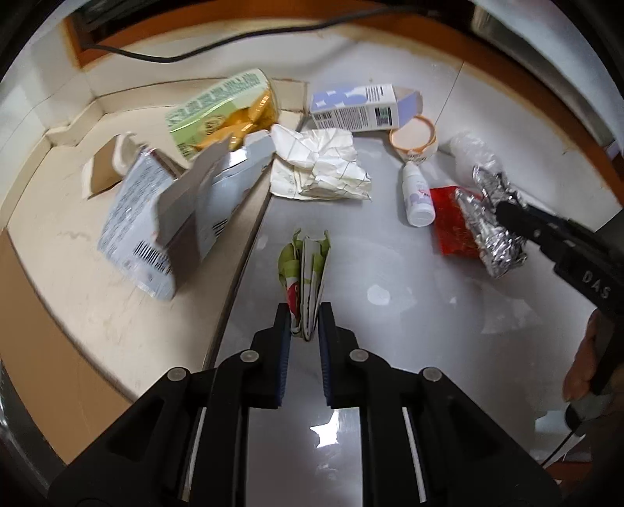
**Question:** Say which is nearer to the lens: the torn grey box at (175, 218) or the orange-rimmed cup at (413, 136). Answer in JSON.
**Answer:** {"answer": "torn grey box"}

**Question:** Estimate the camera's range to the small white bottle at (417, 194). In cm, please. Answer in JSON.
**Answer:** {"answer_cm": 20.1}

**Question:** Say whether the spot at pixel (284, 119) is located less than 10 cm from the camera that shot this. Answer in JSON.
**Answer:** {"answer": false}

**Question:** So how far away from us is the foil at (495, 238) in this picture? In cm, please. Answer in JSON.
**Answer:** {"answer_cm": 13.0}

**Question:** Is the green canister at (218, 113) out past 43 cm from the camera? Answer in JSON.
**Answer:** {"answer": false}

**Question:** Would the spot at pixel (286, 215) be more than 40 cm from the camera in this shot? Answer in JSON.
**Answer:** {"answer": false}

